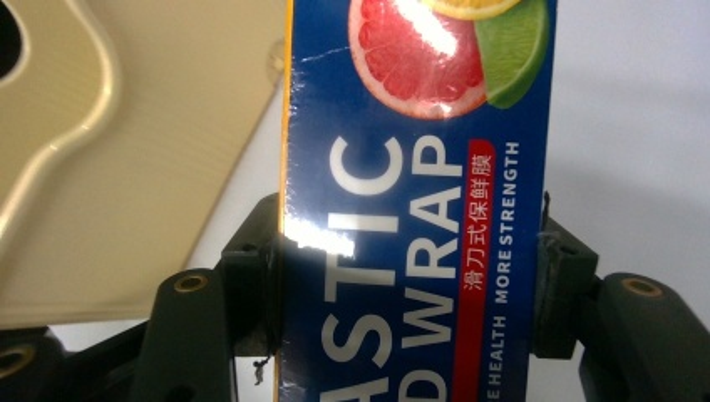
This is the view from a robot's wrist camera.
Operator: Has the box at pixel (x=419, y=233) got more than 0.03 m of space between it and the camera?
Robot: yes
